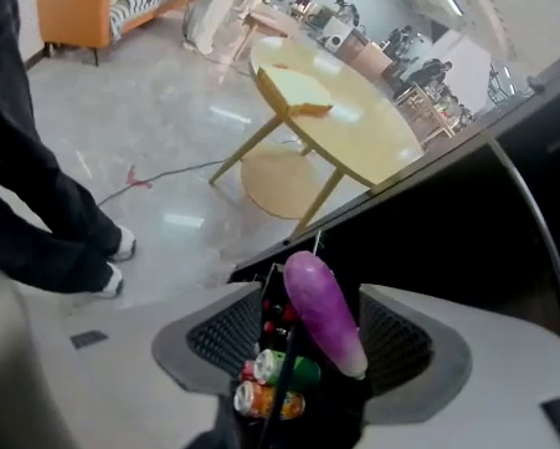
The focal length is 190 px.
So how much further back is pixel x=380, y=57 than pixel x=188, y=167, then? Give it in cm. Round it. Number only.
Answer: 72
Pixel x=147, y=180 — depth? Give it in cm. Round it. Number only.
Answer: 79
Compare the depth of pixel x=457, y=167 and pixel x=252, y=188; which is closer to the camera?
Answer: pixel x=457, y=167
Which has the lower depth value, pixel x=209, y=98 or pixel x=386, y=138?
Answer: pixel x=386, y=138
